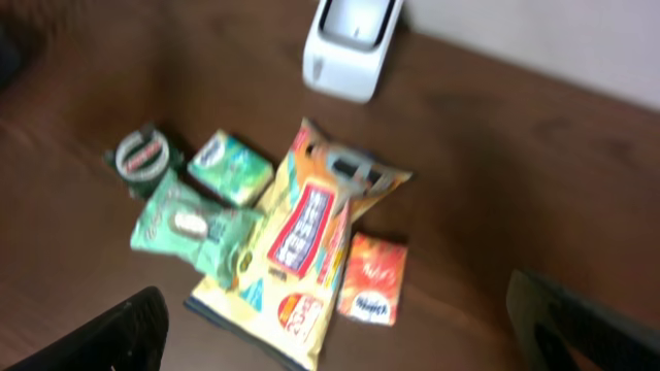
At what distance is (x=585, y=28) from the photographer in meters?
0.37

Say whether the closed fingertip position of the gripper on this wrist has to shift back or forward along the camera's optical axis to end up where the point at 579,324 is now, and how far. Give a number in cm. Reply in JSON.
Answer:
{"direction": "back", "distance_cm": 2.8}

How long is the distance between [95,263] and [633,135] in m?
0.63

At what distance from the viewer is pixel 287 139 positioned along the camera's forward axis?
1.283 feet

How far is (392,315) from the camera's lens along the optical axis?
29.8 centimetres

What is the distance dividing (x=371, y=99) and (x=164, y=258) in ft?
0.97

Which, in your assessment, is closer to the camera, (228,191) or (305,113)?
(228,191)

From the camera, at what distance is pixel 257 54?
1.426 ft

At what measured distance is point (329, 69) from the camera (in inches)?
14.91

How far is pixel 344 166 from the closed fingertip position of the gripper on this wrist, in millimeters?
229

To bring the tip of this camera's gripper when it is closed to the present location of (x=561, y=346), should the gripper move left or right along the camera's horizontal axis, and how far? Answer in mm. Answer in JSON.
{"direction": "right", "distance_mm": 54}

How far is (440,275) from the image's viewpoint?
34.1cm

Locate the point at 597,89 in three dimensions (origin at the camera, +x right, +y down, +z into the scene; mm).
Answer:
(351, -123, 430)

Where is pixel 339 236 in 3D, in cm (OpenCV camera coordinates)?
(1.1, 4.6, 29.3)

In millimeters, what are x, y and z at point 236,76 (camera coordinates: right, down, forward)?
(-114, -135, 420)

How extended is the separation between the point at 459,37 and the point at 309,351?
42.3cm

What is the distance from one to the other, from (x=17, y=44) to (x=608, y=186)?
74.9 centimetres

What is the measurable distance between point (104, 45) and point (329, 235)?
0.39 meters

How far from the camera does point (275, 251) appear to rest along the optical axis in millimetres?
314

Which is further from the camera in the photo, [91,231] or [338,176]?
[91,231]

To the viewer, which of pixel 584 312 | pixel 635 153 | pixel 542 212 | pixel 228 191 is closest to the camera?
pixel 584 312

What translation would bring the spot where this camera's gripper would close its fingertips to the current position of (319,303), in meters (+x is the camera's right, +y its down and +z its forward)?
(-0.007, 0.068, 0.194)

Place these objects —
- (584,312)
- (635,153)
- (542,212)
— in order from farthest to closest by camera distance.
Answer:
(635,153) → (542,212) → (584,312)

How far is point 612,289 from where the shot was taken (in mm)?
342

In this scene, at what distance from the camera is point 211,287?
316 mm

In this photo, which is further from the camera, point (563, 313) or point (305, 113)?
point (305, 113)

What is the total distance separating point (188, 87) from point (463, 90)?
1.138 ft
